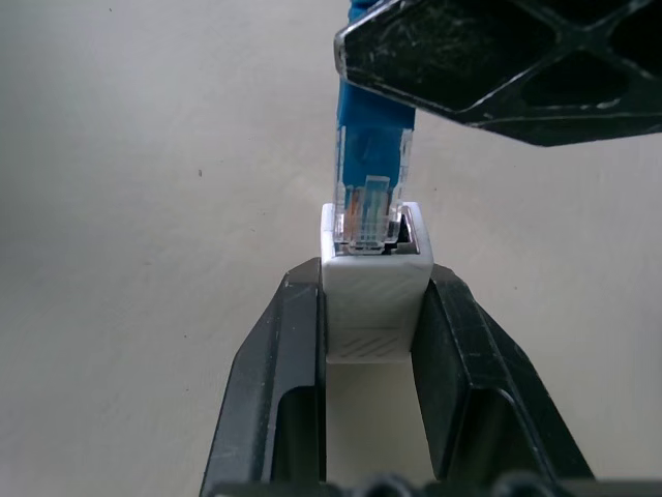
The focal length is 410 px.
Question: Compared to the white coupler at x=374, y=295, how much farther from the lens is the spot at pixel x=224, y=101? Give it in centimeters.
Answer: 5.2 centimeters.

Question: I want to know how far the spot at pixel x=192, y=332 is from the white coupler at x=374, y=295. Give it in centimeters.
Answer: 5.0 centimeters.

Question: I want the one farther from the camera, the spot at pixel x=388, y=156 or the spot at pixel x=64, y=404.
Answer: The spot at pixel x=64, y=404.

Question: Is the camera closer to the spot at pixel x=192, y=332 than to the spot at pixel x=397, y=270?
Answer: Nope.

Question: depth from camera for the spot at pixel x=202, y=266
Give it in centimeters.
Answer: 10.9 centimeters.

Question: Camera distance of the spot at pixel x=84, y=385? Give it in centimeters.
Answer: 9.3 centimeters.

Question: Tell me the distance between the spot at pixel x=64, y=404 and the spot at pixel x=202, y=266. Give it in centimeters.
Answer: 4.4 centimeters.

